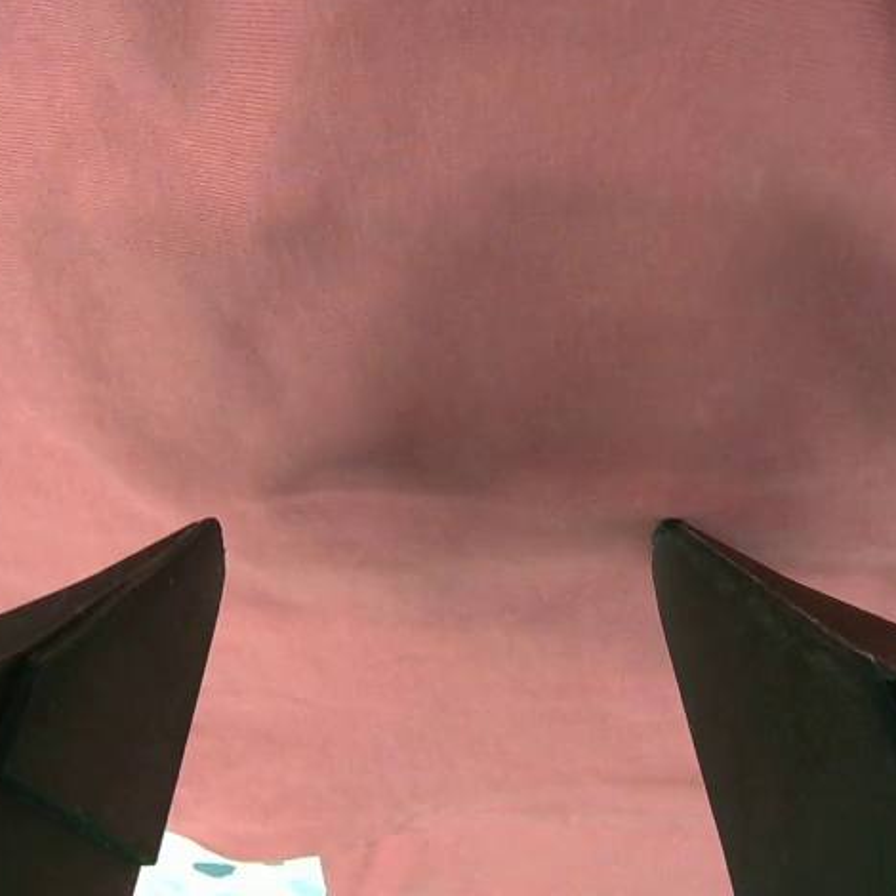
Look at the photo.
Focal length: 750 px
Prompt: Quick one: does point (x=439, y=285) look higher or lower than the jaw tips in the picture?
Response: higher

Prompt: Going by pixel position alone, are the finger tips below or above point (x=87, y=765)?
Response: above

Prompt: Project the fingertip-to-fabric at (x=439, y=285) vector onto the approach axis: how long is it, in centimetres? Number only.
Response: 2.3

